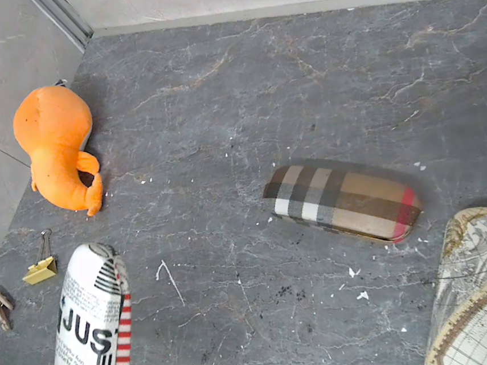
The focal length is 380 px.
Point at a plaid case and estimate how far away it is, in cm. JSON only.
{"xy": [344, 202], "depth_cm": 38.6}
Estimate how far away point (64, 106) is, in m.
0.603
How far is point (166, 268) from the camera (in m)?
0.500
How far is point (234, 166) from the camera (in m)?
0.507
